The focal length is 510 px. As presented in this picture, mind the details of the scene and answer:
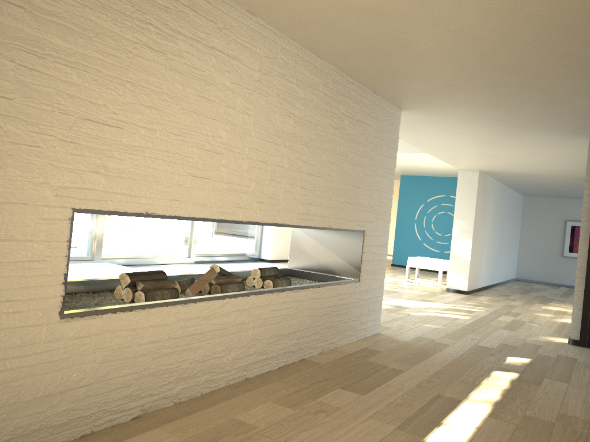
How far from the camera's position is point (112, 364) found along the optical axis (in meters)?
2.07

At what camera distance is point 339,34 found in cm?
280

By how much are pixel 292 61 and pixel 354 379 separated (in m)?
1.92

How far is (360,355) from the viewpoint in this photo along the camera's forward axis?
3.61m

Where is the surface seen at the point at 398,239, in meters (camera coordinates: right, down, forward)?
(2.48, 0.59, 12.17)

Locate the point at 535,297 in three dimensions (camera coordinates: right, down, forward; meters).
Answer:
(4.04, 1.39, 8.59)

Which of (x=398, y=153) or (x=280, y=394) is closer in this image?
(x=280, y=394)

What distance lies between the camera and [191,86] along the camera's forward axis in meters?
2.31

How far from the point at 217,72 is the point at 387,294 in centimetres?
521

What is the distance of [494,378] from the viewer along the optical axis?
11.1 feet

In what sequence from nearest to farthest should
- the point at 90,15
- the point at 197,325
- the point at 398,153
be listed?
the point at 90,15 → the point at 197,325 → the point at 398,153

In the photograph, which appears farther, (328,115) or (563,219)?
(563,219)

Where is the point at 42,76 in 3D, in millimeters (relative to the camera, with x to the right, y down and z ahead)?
(-855, -468, 1728)

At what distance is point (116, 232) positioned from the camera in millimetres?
7090

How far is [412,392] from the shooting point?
9.60 feet

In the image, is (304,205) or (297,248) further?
(297,248)

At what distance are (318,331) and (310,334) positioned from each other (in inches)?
4.0

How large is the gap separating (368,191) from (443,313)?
2.52 meters

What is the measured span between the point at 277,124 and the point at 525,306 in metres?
5.79

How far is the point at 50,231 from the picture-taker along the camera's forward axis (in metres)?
1.79

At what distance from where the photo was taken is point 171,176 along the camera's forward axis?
7.43 feet

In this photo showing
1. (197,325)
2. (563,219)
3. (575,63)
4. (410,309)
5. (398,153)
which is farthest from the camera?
(563,219)

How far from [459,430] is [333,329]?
139 cm
